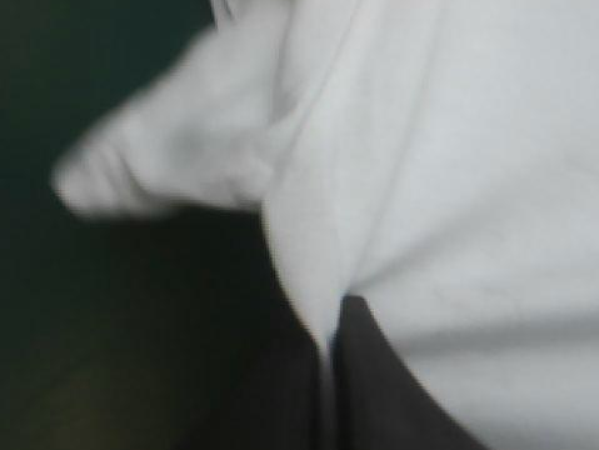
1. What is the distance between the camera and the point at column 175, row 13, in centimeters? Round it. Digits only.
18
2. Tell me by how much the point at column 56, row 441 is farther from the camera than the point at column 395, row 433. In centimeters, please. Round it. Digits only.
11
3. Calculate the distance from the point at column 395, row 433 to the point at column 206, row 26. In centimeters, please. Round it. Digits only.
14
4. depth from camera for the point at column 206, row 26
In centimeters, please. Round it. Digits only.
18
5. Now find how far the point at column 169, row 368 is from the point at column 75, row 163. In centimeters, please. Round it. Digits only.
6
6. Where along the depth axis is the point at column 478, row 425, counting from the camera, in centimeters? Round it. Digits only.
16
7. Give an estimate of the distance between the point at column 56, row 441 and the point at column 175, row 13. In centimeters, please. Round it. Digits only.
13
